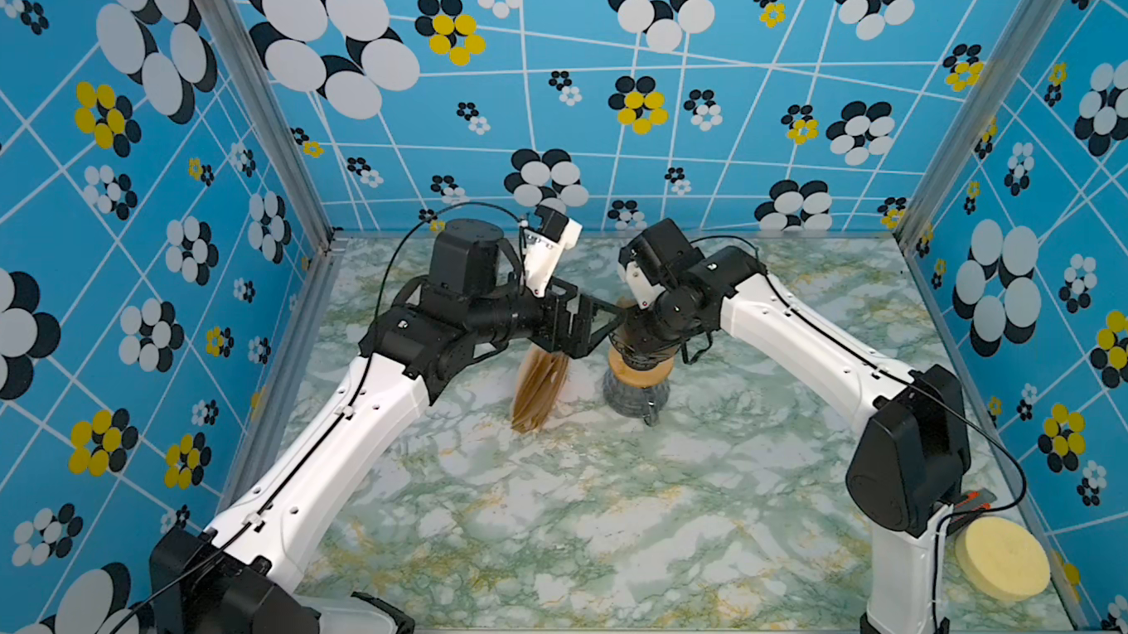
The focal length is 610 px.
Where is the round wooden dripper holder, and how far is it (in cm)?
(641, 379), 90.4 cm
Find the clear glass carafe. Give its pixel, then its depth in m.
(647, 403), 0.901 m
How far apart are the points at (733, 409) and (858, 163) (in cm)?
52.9
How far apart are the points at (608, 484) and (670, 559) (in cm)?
13.4
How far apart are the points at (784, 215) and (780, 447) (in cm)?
50.7
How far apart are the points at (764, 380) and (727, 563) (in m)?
0.307
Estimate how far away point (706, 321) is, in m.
0.652
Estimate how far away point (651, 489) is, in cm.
90.2
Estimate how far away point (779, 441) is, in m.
0.947
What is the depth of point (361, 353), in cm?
52.2
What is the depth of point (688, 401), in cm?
99.5
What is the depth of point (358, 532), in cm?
86.3
